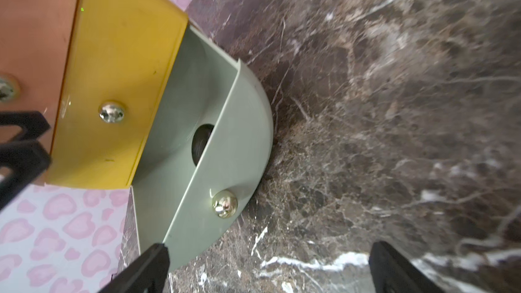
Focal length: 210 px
Prompt: With respect to the gripper, is the metal knob located at 223,201 located on the left or on the right?
Response: left

Prompt: What is the projected distance from the fingertips to the metal knob located at 223,201 along the approach direction in mm?
Response: 76

